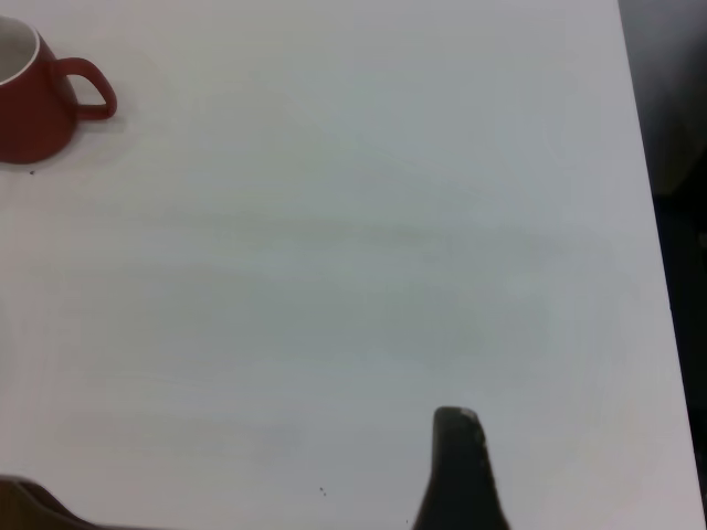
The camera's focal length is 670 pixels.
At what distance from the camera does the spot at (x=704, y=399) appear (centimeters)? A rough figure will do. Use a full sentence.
From the lens, the spot at (x=704, y=399) is about 64 cm away.
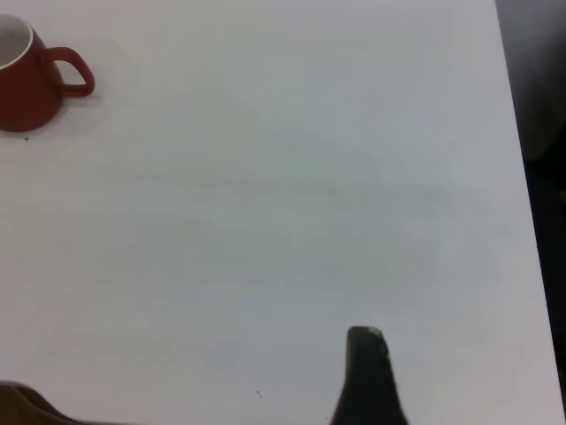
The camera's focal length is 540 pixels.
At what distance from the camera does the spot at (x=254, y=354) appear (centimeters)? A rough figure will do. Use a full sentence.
From the lens, the spot at (x=254, y=354) is about 46 cm away.
